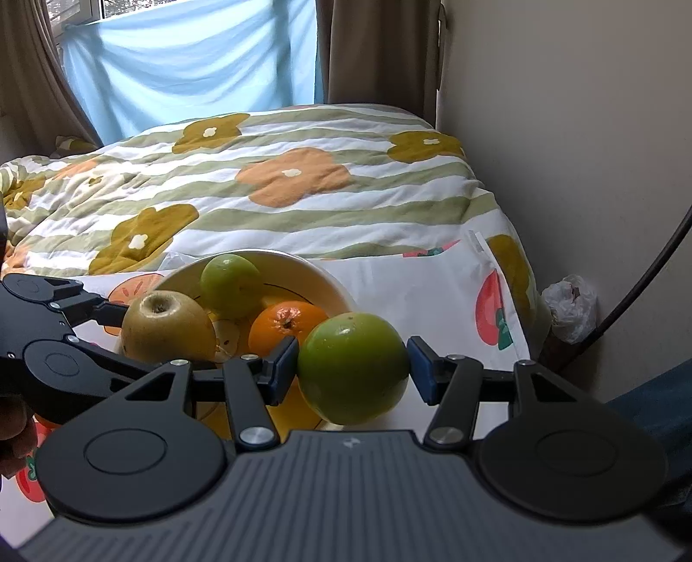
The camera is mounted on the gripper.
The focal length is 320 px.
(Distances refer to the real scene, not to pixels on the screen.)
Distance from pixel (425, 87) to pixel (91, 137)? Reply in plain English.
Around 1667 millimetres, point to point.

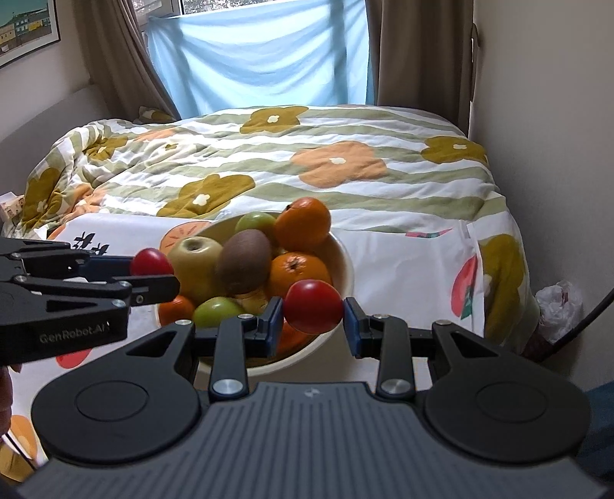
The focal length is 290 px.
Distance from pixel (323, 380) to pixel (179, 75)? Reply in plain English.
Around 1829 millimetres, point to point.

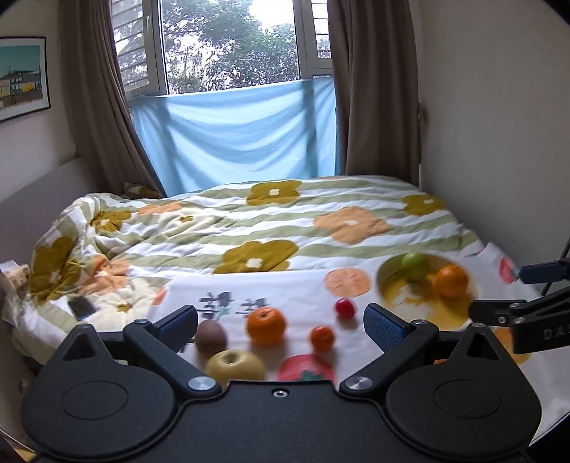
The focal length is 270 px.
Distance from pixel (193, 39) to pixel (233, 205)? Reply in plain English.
Around 1151 millimetres, point to point.

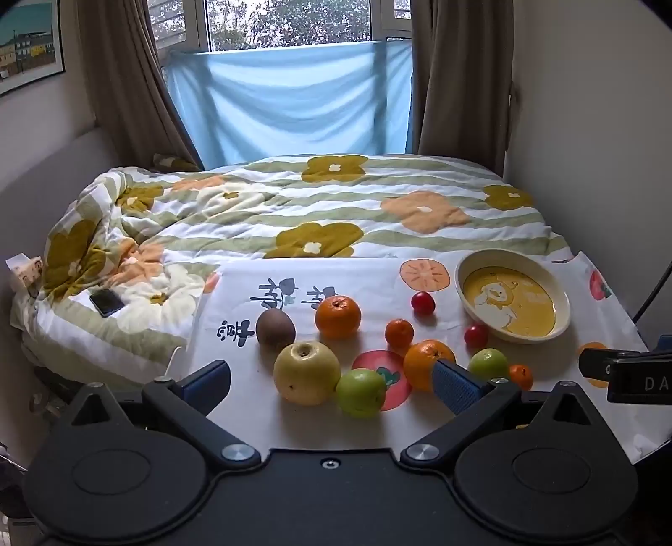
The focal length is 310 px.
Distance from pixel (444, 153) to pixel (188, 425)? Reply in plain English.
Around 1717 millimetres, point to point.

